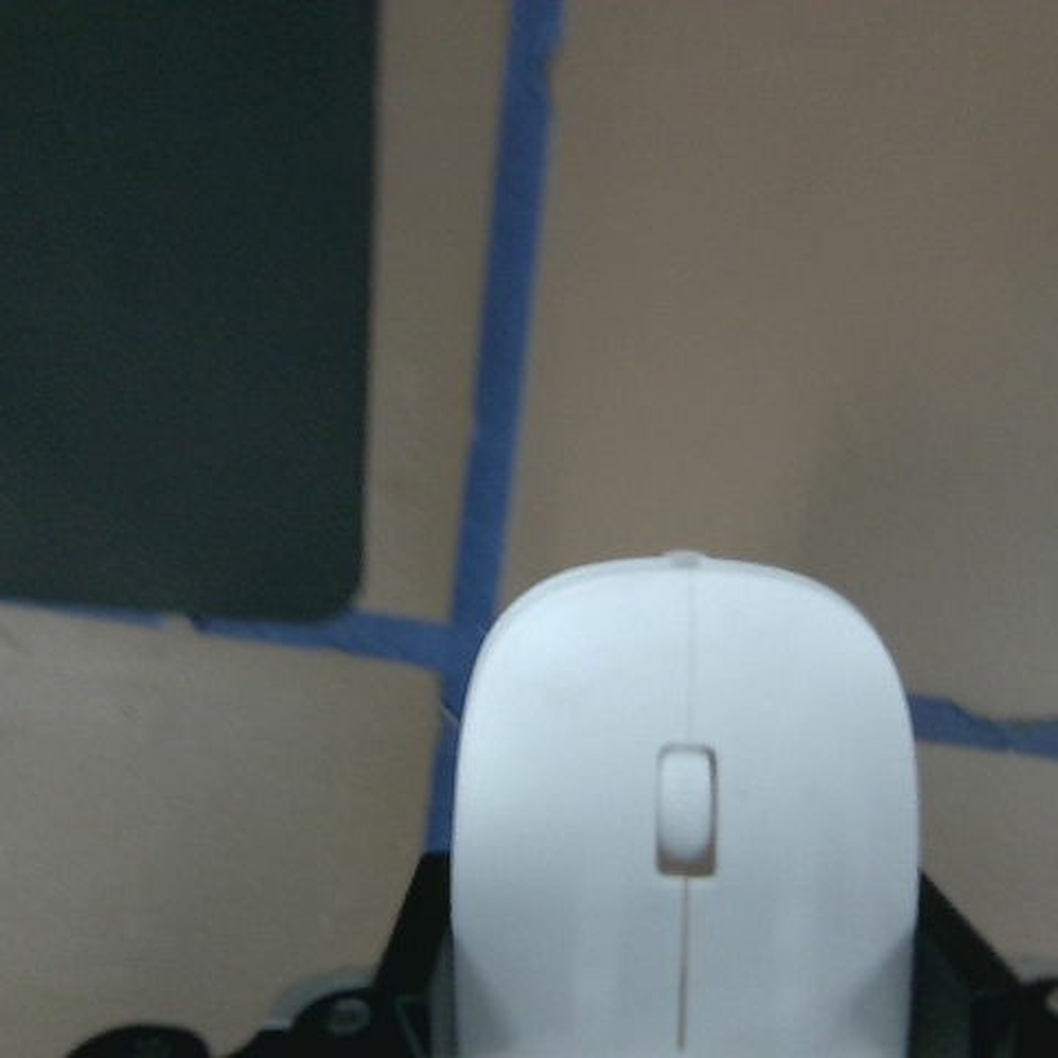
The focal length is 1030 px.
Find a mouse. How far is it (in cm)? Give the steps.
Pixel: (686, 847)
Edge pixels: (455, 804), (915, 804)
Size in the image = 915 - 455 = 460 px
True size ≈ 6.0 cm
Distance = focal length * true size / size in the image = 1030 * 6.0 / 460 = 13.4 cm
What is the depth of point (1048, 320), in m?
0.206
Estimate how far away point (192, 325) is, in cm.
20.5
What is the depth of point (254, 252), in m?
0.202
